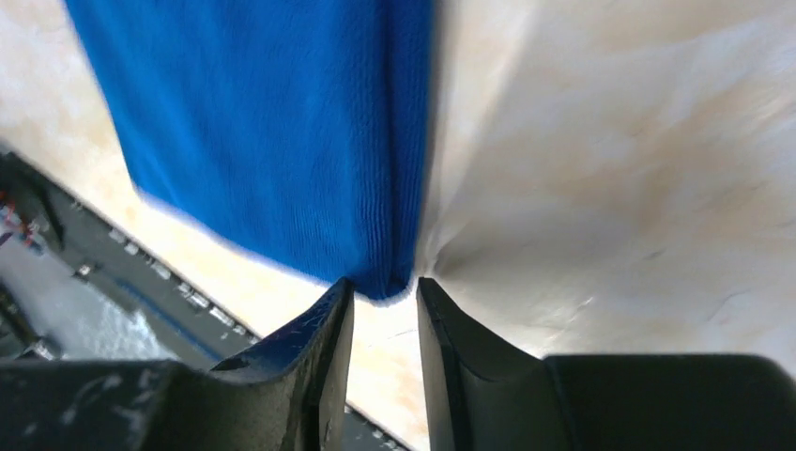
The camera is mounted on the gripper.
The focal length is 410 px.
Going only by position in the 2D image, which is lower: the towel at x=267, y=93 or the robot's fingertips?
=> the robot's fingertips
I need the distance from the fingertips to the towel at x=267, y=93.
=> 3.1 inches
